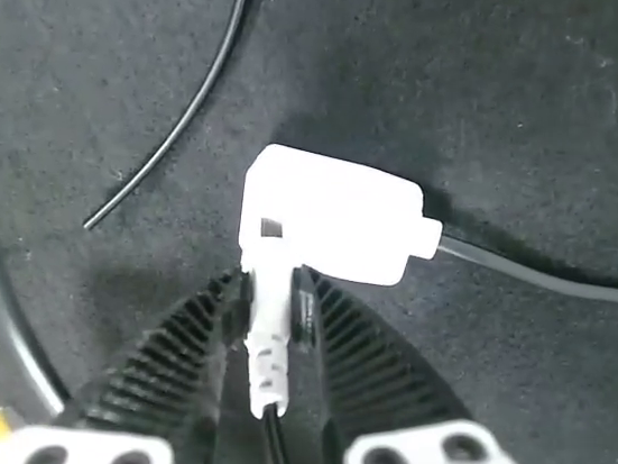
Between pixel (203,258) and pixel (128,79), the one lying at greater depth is pixel (203,258).
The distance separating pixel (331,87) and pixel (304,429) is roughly 133 mm.
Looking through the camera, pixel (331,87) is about 138 mm away.
